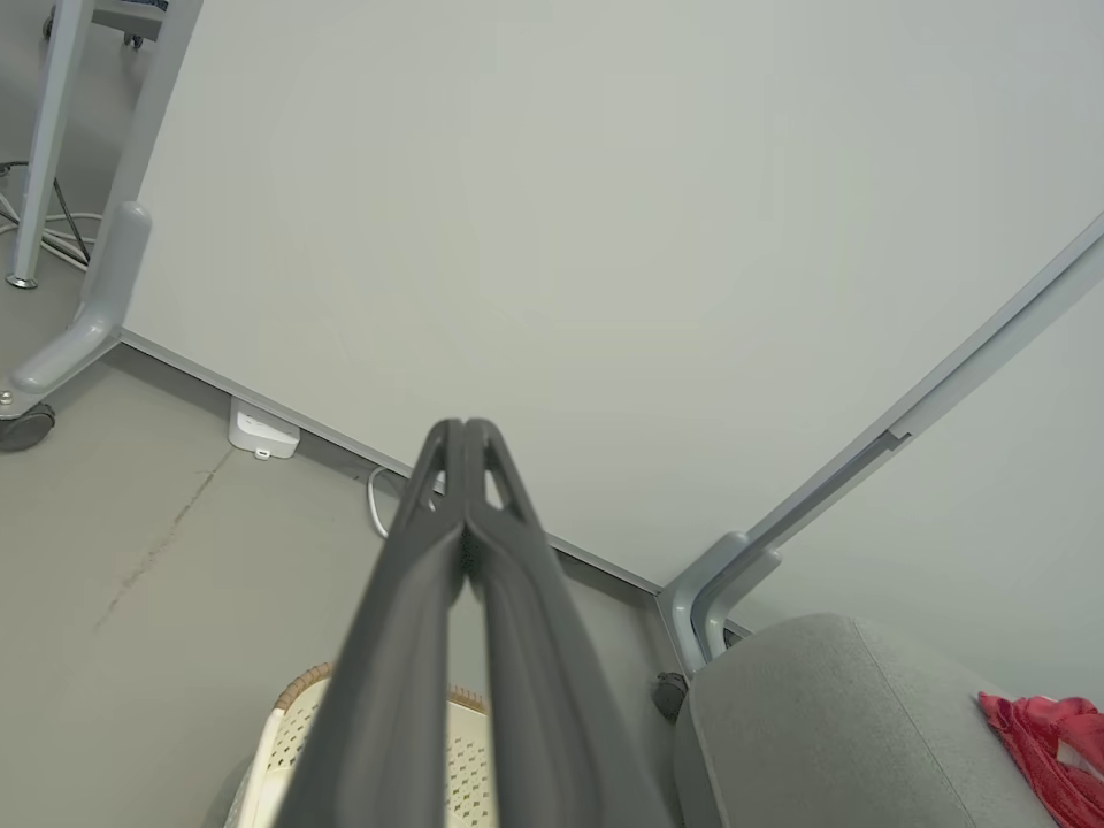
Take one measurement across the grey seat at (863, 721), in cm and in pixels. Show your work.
Physical span ≈ 31.0 cm
Opposite edges: (679, 721), (984, 721)
Span in pixels = 984 − 679 = 305 px
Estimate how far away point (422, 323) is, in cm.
70.0
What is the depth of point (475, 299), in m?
0.682
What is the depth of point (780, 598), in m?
0.948
